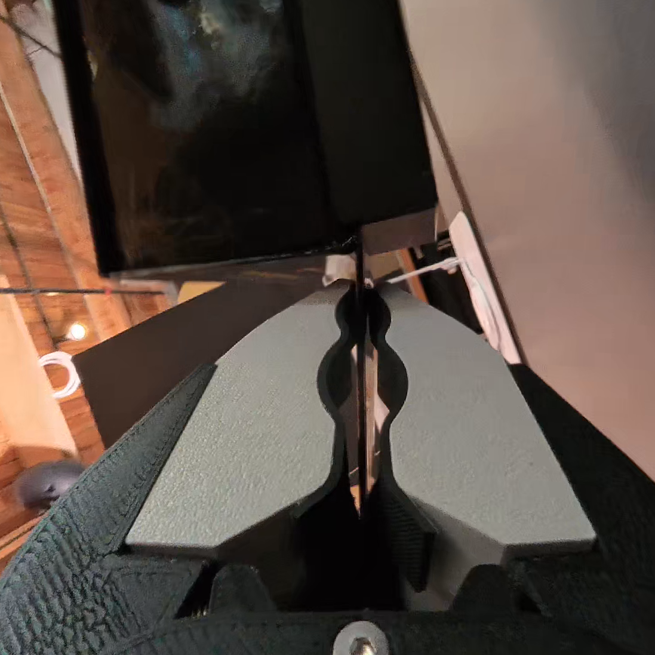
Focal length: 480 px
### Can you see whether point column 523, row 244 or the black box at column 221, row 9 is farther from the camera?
point column 523, row 244

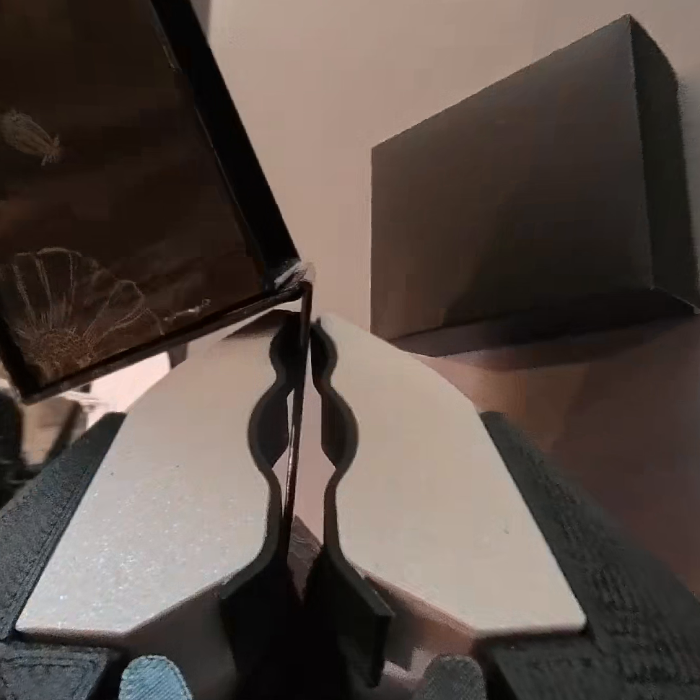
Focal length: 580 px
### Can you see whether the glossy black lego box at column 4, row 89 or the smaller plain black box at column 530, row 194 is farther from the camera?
the smaller plain black box

